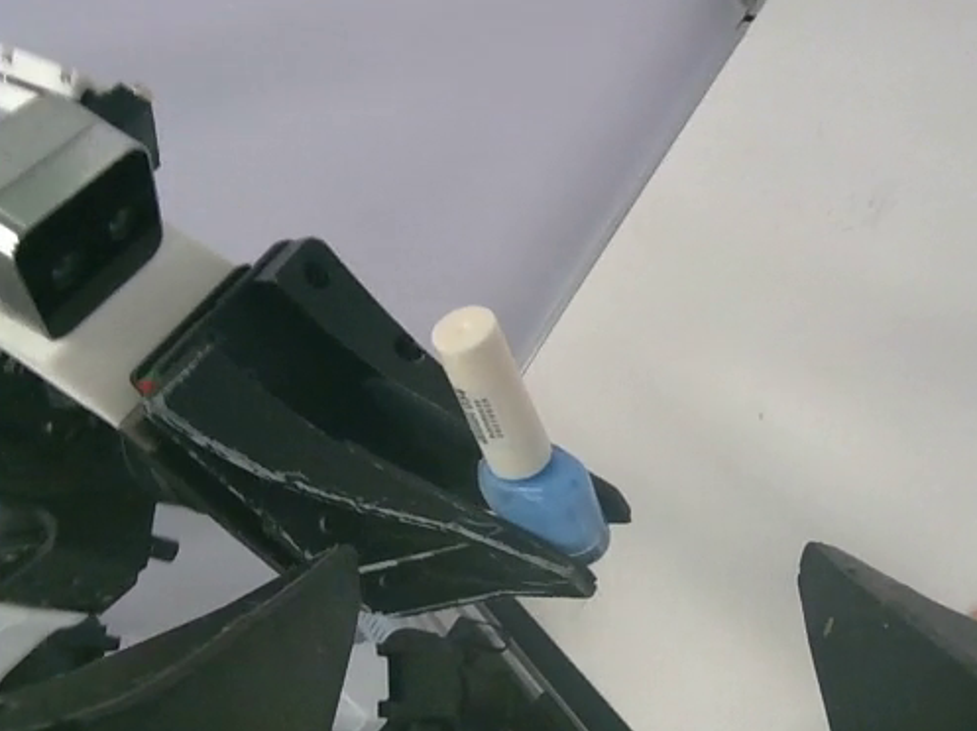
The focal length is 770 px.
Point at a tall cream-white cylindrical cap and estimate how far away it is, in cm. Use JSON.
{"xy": [468, 340], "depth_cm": 16.1}
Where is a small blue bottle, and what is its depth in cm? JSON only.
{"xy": [533, 484], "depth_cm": 19.2}
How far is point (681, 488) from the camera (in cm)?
67.0
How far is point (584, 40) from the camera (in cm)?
78.7
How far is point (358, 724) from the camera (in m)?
0.569
